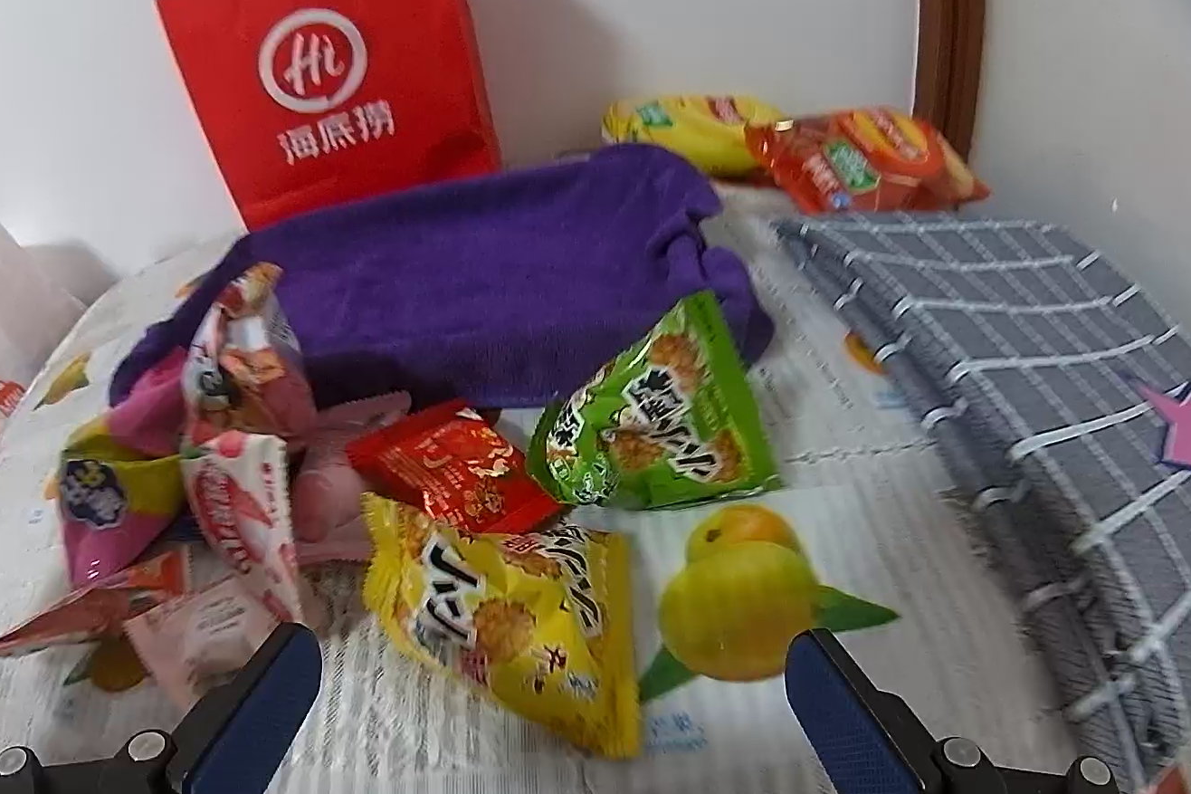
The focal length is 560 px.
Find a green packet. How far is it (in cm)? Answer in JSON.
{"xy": [664, 428], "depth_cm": 16.6}
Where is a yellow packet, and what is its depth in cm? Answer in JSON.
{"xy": [523, 616], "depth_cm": 13.0}
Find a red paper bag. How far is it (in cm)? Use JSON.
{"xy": [327, 56], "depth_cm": 29.7}
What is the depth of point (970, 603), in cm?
14.5
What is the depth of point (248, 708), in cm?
7.5
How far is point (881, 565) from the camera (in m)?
0.16
